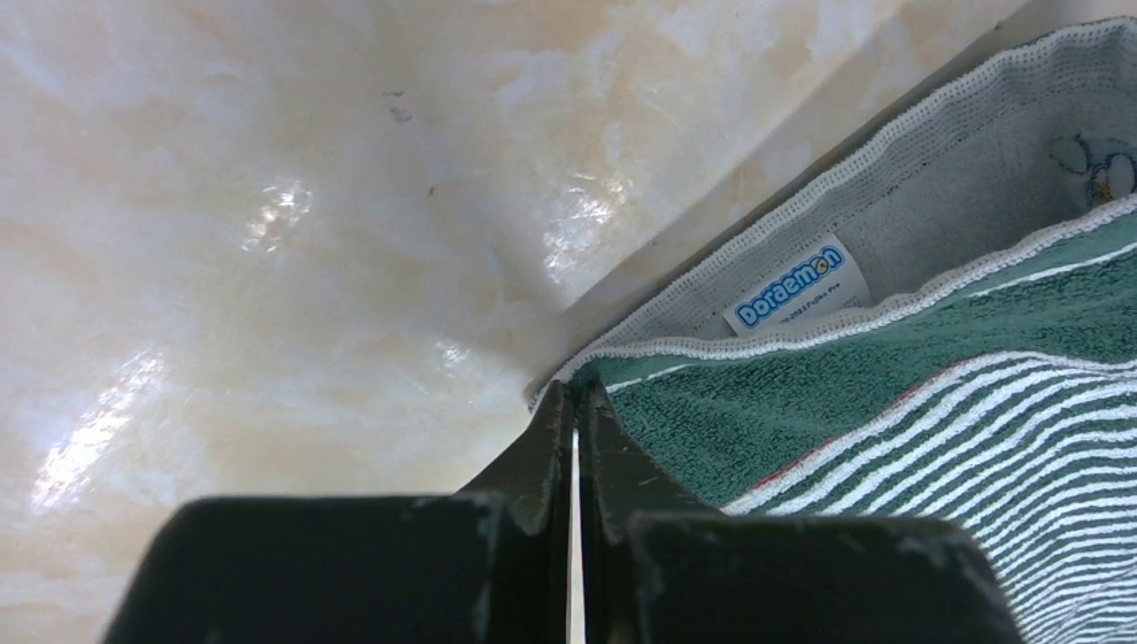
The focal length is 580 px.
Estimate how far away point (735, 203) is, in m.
0.141
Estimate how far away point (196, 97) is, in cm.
9.9
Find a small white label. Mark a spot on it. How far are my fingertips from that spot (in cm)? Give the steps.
Where the fingertips would meet: at (578, 397), depth ≈ 14.9 cm
Small white label: at (818, 287), depth ≈ 15.2 cm
Ahead = object depth - fingertip depth = 15.2 - 14.9 = 0.3 cm
Right of the fingertips ≈ 6.3 cm
Down from the fingertips ≈ -2.8 cm
Straight-line distance = √(ahead² + right² + down²) = √(0.3² + 6.3² + (-2.8)²) = 6.9 cm
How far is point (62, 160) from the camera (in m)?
0.099
